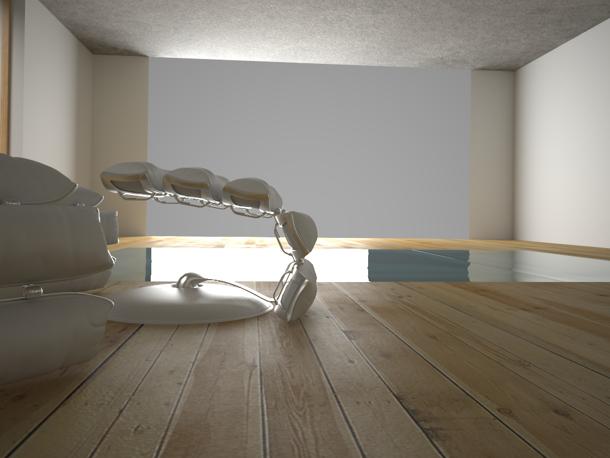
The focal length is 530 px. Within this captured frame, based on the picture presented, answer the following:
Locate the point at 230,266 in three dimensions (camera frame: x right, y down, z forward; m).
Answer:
(-0.43, 0.30, 3.01)

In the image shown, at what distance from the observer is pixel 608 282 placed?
2443mm

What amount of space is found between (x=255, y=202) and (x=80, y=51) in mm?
6210

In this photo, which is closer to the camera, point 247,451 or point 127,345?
point 247,451

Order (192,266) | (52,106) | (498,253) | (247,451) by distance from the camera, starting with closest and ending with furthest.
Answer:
(247,451) < (192,266) < (498,253) < (52,106)

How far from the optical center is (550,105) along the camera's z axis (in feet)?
22.1

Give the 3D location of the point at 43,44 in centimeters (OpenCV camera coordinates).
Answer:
(-272, -175, 549)

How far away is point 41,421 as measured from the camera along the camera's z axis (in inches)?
28.5

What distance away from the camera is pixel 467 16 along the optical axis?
563cm

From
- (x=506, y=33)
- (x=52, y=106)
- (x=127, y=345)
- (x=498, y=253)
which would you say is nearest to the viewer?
(x=127, y=345)

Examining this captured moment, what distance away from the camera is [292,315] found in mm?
1369

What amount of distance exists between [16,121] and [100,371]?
15.9 feet

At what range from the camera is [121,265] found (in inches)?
118

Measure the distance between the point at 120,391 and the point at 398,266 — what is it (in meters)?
2.45

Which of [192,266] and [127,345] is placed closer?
[127,345]

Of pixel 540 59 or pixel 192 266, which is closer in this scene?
pixel 192 266

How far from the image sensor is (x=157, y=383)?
35.3 inches

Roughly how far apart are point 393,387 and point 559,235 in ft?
20.9

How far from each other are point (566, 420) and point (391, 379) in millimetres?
285

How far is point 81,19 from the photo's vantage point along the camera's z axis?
5.88 meters

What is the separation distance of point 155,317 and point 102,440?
2.45 ft

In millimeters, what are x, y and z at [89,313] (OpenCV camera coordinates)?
(-378, 175, 924)

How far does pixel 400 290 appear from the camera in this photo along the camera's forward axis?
6.86ft
